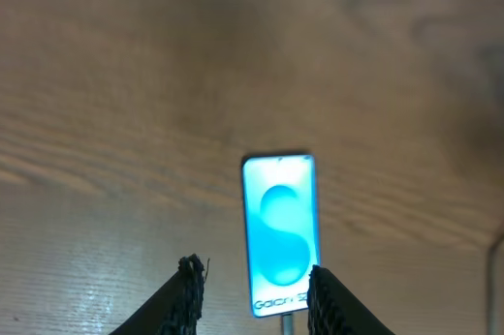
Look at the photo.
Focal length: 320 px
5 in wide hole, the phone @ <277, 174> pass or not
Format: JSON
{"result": true}
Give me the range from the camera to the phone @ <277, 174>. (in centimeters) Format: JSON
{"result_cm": 31.5}
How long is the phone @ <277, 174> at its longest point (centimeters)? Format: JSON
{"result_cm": 15.9}
